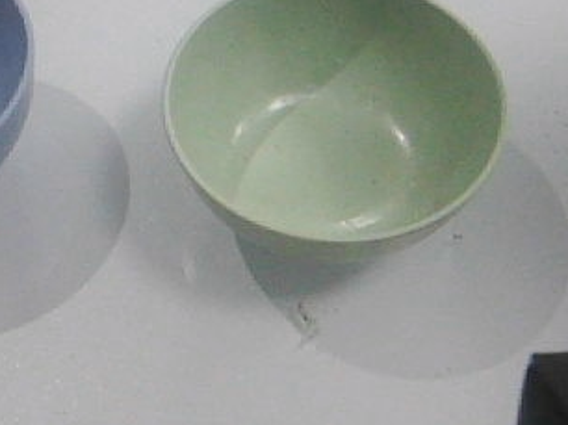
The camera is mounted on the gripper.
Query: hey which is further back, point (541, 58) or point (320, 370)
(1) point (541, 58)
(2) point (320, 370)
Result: (1) point (541, 58)
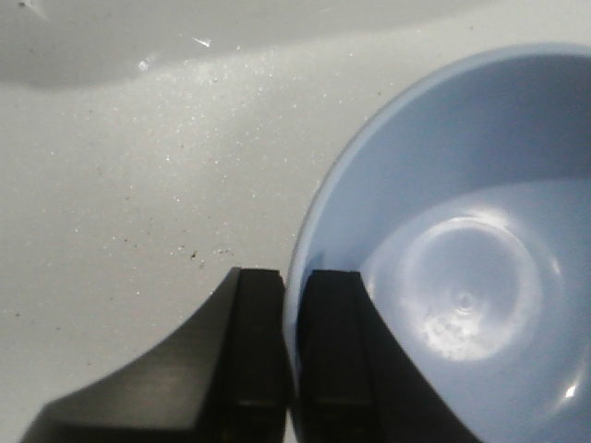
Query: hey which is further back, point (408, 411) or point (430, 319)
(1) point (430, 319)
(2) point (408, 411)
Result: (1) point (430, 319)
